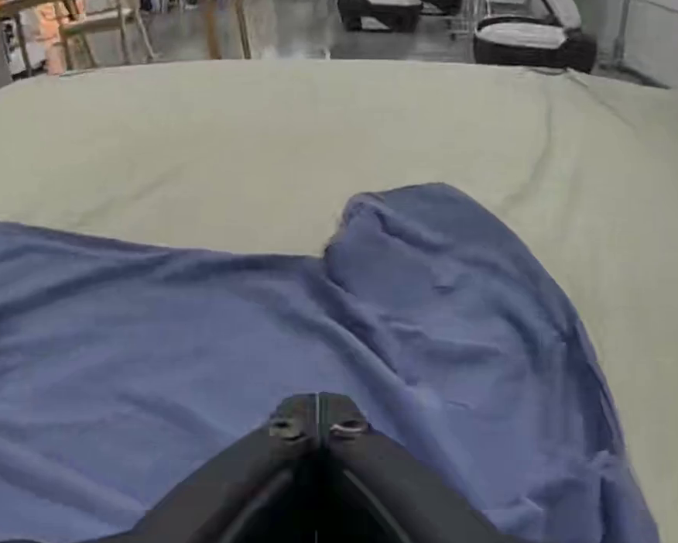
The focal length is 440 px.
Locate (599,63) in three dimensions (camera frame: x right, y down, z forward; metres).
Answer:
(1.928, -1.437, 2.597)

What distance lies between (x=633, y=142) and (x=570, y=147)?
0.461 feet

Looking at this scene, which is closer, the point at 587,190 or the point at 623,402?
the point at 623,402

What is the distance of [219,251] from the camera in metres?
0.376

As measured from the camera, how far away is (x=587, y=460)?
0.737 ft

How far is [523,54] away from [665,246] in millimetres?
2086

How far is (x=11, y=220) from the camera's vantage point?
426 mm

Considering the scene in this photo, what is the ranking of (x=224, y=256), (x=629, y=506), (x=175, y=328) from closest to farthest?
(x=629, y=506) < (x=175, y=328) < (x=224, y=256)

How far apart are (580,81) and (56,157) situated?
3.396ft

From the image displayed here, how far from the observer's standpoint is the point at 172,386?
272 mm

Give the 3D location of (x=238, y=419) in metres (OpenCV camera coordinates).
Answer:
(-0.060, 0.091, 0.256)

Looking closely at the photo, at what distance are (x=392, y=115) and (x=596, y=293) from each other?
0.422m

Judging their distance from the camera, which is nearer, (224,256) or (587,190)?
(224,256)

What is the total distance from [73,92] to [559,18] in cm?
239.2

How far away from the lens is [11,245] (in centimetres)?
38.3

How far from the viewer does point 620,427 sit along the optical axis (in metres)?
0.238

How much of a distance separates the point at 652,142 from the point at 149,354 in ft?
2.444

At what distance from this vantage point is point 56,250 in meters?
0.377

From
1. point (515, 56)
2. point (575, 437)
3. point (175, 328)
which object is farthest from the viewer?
point (515, 56)

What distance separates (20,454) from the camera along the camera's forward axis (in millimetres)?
216

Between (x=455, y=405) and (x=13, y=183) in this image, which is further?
(x=13, y=183)

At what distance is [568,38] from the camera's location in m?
1.930

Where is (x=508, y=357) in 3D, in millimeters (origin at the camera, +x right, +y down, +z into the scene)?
(115, 60, 284)
